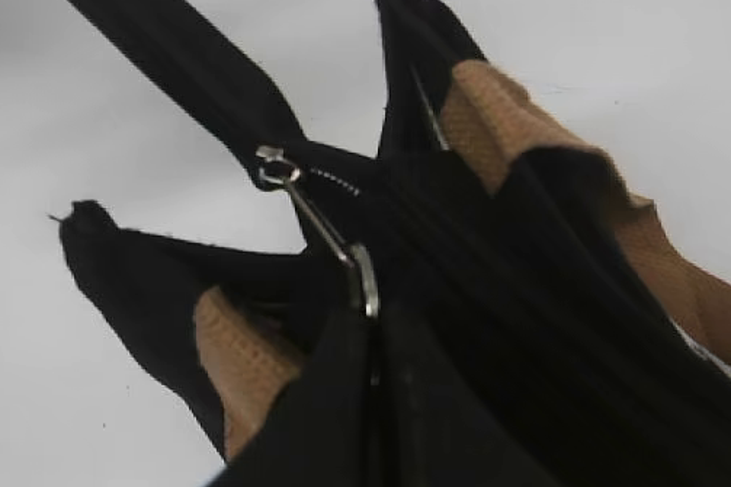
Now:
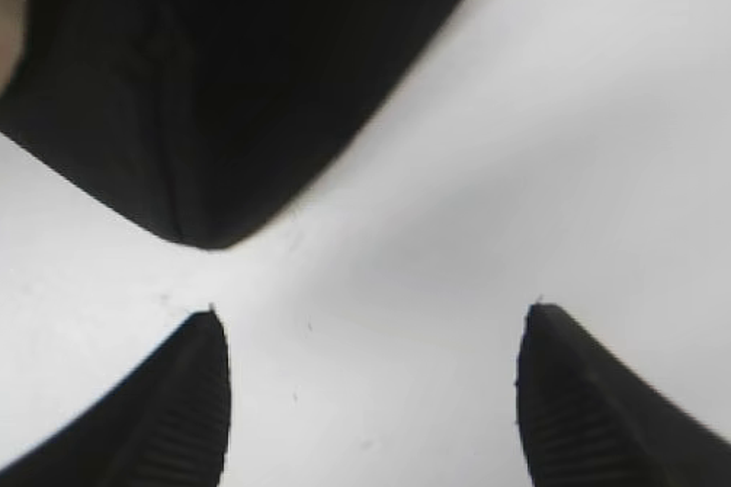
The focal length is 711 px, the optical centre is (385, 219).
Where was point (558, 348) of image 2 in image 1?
on the gripper
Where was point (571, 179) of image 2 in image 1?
out of view
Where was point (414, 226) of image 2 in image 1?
out of view
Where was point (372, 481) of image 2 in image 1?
out of view
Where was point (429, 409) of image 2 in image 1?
out of view
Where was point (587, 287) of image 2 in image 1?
out of view
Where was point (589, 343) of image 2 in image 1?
on the gripper
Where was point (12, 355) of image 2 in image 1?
out of view
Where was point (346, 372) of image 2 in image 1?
out of view
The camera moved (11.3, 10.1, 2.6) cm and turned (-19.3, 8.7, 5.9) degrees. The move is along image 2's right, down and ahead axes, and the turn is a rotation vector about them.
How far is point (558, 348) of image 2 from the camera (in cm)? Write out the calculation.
Same point in image 1: it moves with the camera, so can't triangulate
Depth by eye ≈ 10.3 cm
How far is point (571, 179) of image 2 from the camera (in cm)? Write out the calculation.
Same point in image 1: out of view, so can't triangulate
Depth by eye ≈ 30.7 cm
